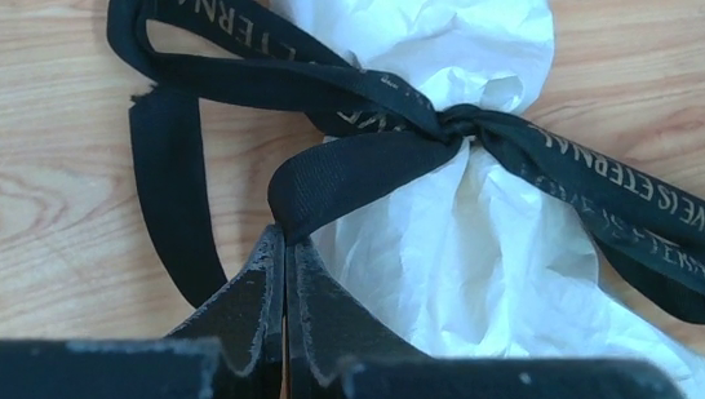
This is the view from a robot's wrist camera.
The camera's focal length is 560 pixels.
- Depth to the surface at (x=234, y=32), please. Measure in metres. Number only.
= 0.184
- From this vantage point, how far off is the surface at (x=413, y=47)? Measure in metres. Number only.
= 0.193
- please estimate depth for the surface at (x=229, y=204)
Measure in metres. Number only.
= 0.204
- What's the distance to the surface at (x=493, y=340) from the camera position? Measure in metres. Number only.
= 0.196
